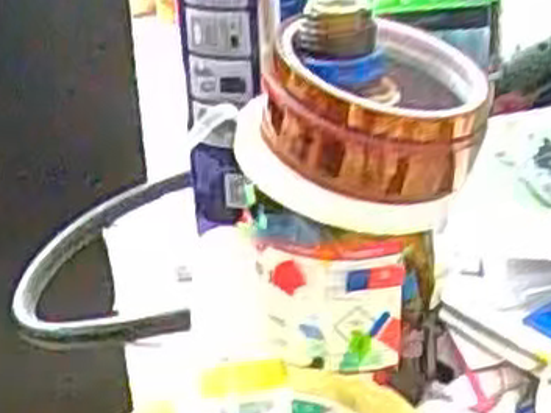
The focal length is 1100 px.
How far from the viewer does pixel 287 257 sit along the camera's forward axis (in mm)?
458

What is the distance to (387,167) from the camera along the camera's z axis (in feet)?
1.480

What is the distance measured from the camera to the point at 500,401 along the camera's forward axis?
483 mm

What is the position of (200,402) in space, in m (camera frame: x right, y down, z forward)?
(-0.024, 0.063, 0.352)

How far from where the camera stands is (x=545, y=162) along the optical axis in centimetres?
66.4

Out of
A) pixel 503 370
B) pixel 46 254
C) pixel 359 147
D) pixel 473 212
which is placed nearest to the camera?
pixel 359 147

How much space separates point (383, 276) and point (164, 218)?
301 millimetres

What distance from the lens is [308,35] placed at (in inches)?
17.87

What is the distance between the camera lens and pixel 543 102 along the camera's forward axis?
76.2cm

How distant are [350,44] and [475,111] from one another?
6.3cm

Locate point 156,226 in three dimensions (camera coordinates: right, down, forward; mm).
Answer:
(-78, 14, 724)

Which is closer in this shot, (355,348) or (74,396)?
(355,348)

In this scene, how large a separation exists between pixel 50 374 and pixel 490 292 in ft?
0.800

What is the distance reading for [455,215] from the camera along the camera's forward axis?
538mm

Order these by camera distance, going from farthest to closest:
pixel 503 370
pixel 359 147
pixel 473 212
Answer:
pixel 473 212 > pixel 503 370 > pixel 359 147

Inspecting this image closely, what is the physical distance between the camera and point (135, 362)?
588 millimetres

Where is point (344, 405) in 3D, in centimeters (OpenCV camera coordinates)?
(2.7, 7.8, 42.3)

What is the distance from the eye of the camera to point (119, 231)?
71.7 centimetres

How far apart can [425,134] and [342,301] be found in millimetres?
77

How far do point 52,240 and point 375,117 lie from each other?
0.347 m

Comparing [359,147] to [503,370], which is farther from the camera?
[503,370]

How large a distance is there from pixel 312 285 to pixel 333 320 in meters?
0.017

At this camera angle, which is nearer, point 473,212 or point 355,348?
point 355,348
